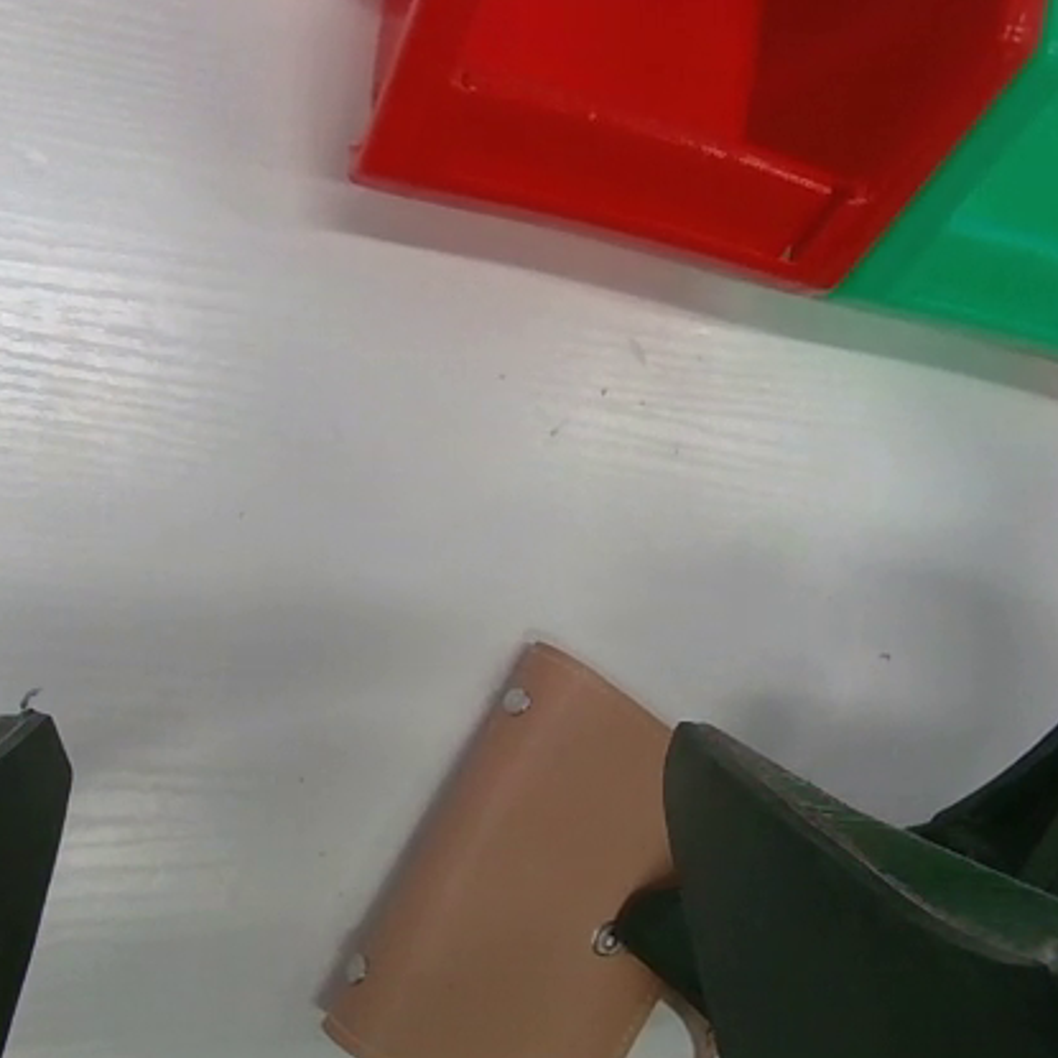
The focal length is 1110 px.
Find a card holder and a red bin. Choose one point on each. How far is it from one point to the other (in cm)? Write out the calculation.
Card holder: at (495, 1000), depth ≈ 26.4 cm
Red bin: at (789, 75), depth ≈ 26.5 cm
Difference in the image plane ≈ 23.3 cm
Depth difference = 26.5 − 26.4 = 0.1 cm
Straight-line distance = √(difference in the image plane² + depth difference²) = √(23.3² + 0.1²) = 23.3 cm
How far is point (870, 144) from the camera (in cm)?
23.8
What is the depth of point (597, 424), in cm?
27.6
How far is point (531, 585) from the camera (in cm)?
27.4
